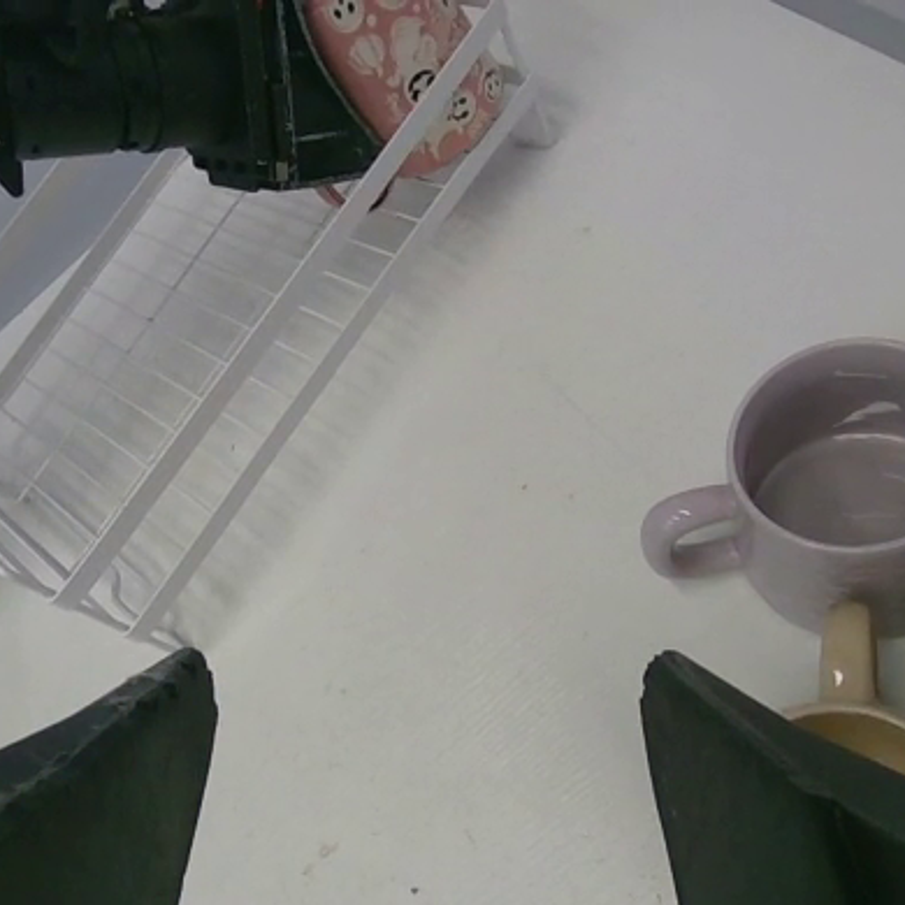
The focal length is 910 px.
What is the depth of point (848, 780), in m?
0.09
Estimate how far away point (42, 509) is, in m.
0.64
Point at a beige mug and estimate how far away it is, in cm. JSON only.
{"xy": [848, 718], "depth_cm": 29.7}
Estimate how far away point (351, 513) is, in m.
0.52
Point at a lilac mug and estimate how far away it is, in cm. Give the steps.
Pixel: (855, 497)
Edge pixels: (783, 616), (883, 339)
Size in the image = √((883 − 783)² + (616 − 339)²) = 294 px
Actual size ≈ 11.9 cm
Distance from the camera = focal length × actual size ÷ size in the image = 910 × 11.9 ÷ 294 = 36.8 cm
